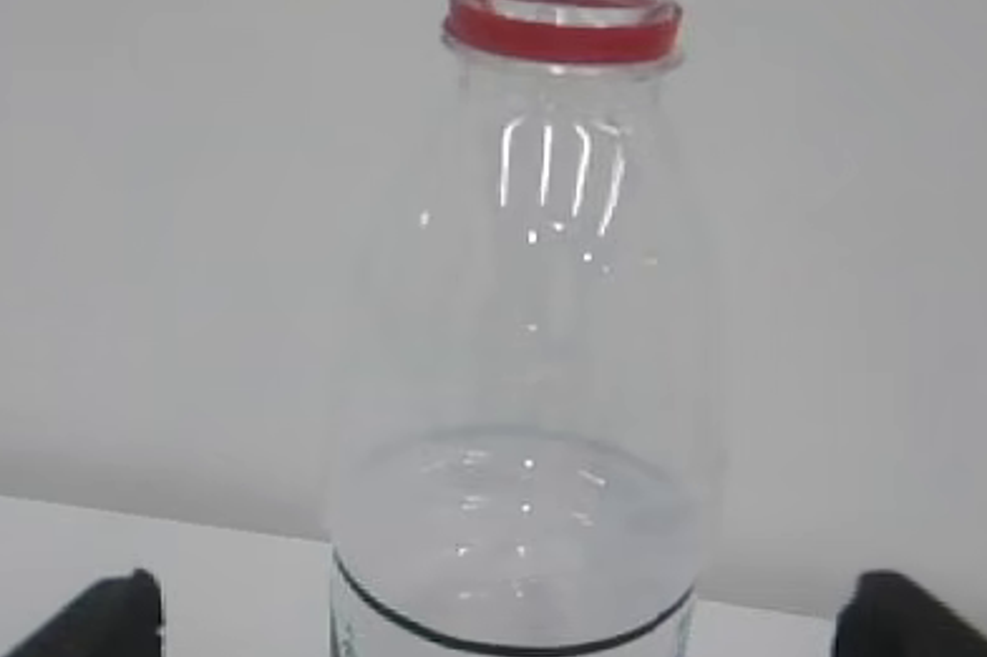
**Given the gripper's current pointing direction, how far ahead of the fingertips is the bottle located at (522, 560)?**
53 mm.

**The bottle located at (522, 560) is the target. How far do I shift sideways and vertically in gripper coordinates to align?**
Right: 6 mm, down: 28 mm.

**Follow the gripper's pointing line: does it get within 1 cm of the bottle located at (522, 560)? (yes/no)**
No.

